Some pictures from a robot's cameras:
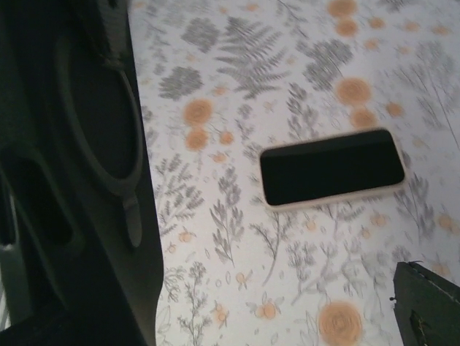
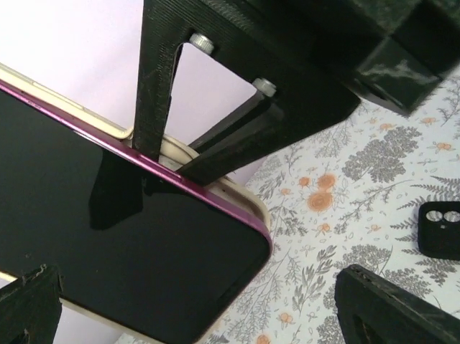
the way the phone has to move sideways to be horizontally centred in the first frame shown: left.
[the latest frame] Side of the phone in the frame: left.
